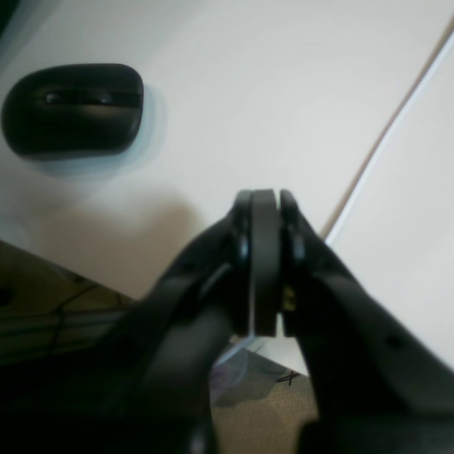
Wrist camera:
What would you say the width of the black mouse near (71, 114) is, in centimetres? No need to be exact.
6
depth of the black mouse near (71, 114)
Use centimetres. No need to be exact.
22
